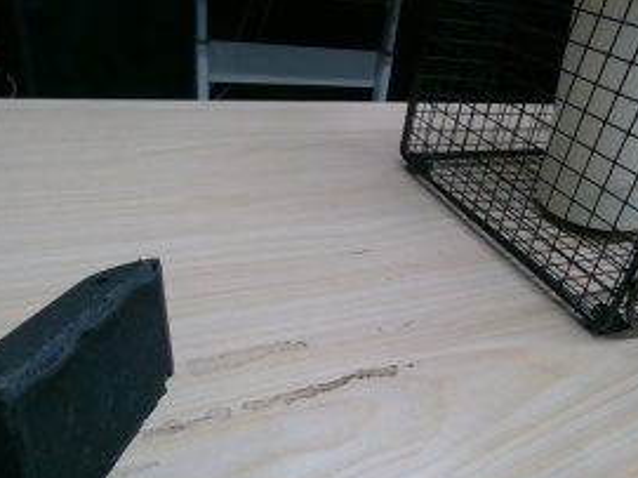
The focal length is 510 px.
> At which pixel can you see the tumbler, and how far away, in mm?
<627, 90>, 284 mm
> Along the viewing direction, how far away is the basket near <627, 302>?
approx. 231 mm
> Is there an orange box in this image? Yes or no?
no
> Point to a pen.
not in the image
